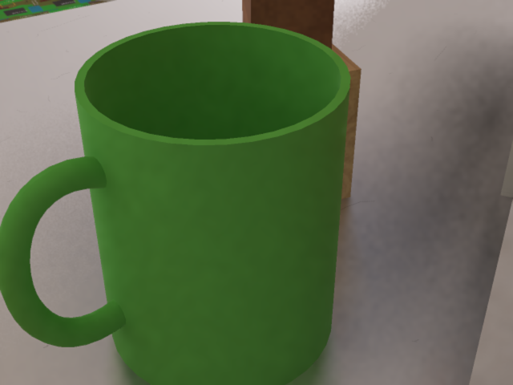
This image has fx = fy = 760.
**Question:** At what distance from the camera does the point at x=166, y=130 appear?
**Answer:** ~29.5 cm

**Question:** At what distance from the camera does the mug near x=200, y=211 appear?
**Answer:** ~22.0 cm

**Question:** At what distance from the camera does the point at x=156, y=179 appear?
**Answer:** ~21.6 cm

